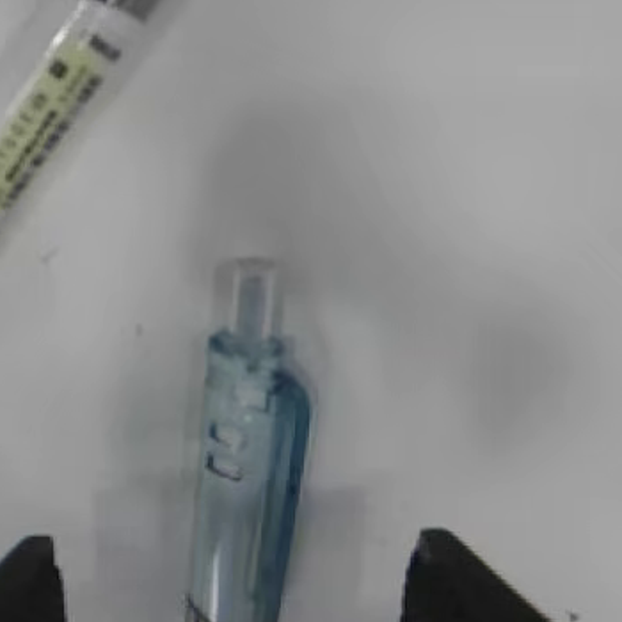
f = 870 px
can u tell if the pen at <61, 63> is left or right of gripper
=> In the photo, the pen at <61, 63> is found to the left of the gripper.
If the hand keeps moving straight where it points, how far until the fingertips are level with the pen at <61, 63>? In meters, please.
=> The approach-axis offset between the TCP and the pen at <61, 63> is 0.014 m.
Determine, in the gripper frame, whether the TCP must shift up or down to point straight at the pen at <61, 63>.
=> In the gripper's frame, pointing straight at the pen at <61, 63> requires the gripper to move up.
